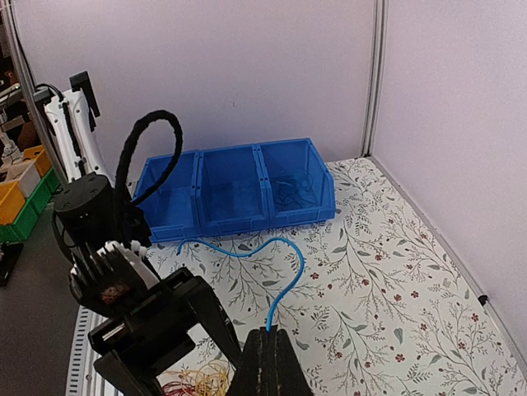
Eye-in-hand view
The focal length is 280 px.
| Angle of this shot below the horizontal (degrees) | 39 |
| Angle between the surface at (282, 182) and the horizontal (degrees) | 2 |
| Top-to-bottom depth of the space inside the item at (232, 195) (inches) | 4.4 |
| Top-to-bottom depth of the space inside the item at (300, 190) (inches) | 4.2 |
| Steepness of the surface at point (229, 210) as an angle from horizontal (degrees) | 1 |
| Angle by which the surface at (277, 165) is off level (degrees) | 89 |
